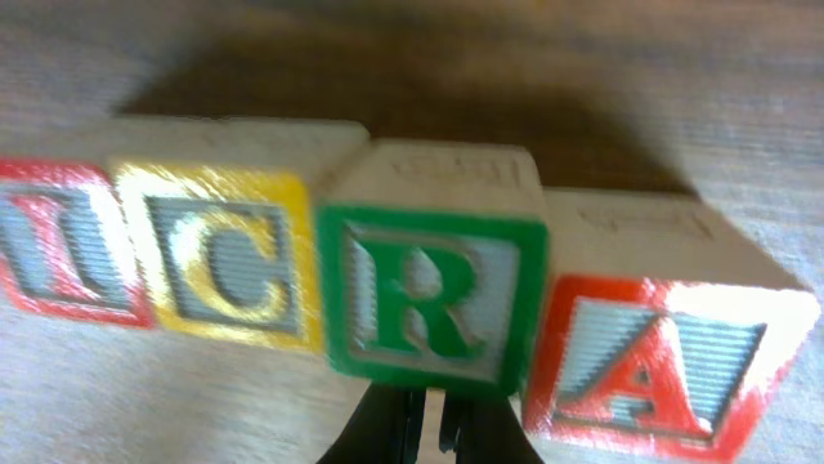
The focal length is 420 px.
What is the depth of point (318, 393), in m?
0.12
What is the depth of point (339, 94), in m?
0.08
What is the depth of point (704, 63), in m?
0.07
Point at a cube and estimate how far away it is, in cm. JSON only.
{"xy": [433, 233], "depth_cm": 5.3}
